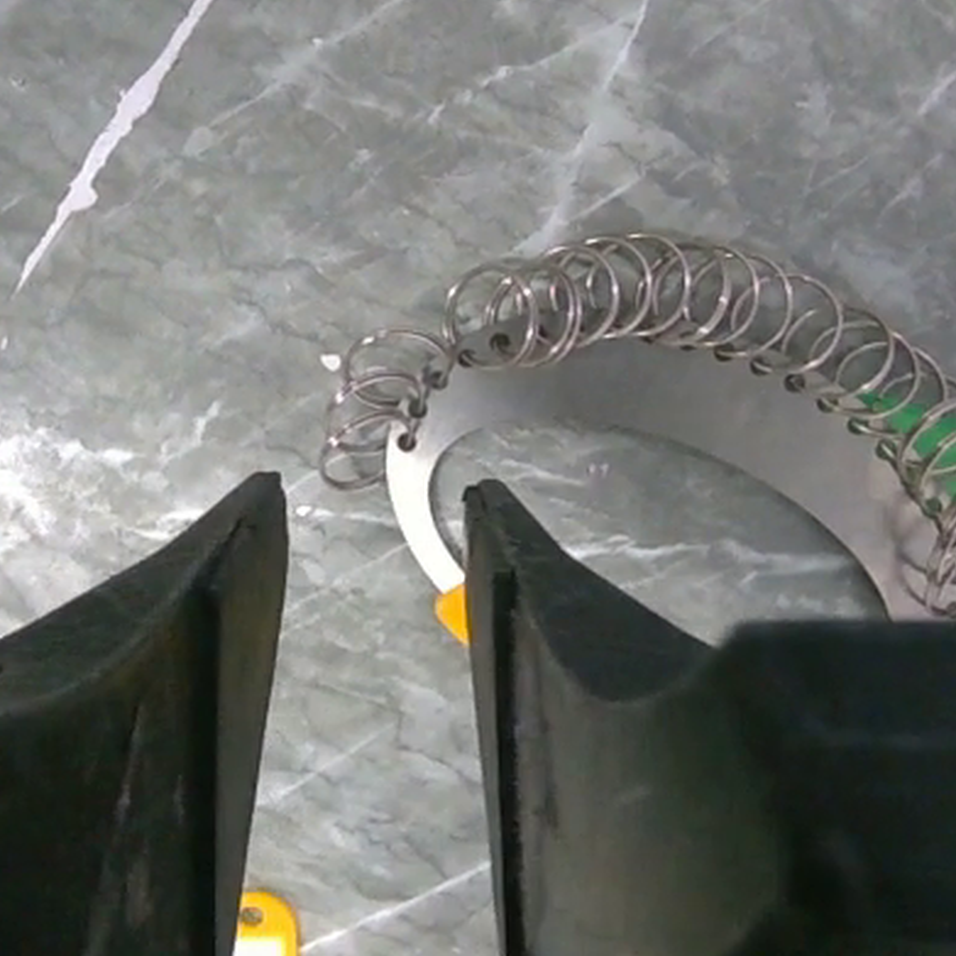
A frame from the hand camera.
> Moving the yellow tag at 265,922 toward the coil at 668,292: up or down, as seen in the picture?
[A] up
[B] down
A
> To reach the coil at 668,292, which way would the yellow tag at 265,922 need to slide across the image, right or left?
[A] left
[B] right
B
